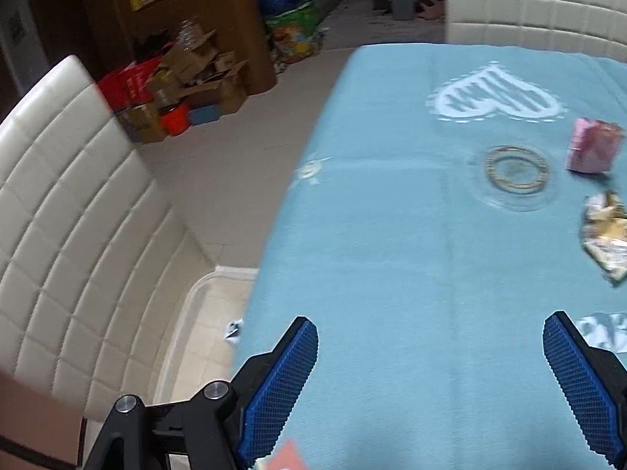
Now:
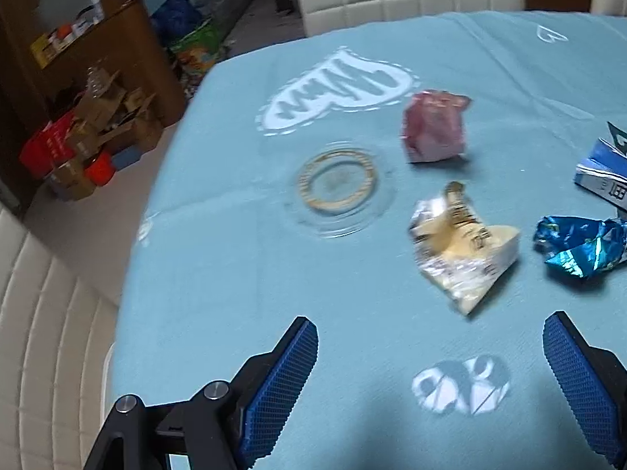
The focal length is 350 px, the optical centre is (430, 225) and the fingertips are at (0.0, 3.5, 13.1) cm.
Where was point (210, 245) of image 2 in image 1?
[395, 196]
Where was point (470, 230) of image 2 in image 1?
[624, 223]
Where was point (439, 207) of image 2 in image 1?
[602, 204]
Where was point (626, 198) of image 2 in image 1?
out of view
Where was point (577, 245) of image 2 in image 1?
out of view
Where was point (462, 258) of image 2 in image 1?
[616, 241]
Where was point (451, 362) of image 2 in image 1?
[602, 314]
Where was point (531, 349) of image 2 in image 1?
out of view
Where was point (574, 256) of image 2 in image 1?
out of view
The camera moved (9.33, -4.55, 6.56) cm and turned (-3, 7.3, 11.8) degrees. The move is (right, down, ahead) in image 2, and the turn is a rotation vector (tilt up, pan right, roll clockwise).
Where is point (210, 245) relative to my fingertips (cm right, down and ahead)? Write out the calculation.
In image 1: (395, 196)
Lens distortion: too large to triangulate
Depth by eye ≈ 22.9 cm
Right of the camera ≈ -16.8 cm
Down from the camera ≈ 1.5 cm
From the fingertips = (right, down, depth) - fingertips = (-16.8, 1.5, 22.9) - (0.0, 3.5, 13.1) = (-16.8, -2.0, 9.8) cm
Would closing now pinch that exact spot? no
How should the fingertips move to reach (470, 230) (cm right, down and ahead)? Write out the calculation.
In image 1: (624, 223)
Lens distortion: too large to triangulate
Depth by eye ≈ 19.6 cm
Right of the camera = (x - centre x) * depth / focal length = (470 - 430) * 19.6 / 350 = 2.2 cm
Down from the camera = (y - centre y) * depth / focal length = (230 - 225) * 19.6 / 350 = 0.3 cm
From the fingertips = (right, down, depth) - fingertips = (2.2, 0.3, 19.6) - (0.0, 3.5, 13.1) = (2.2, -3.2, 6.5) cm
Would closing now pinch that exact spot? no
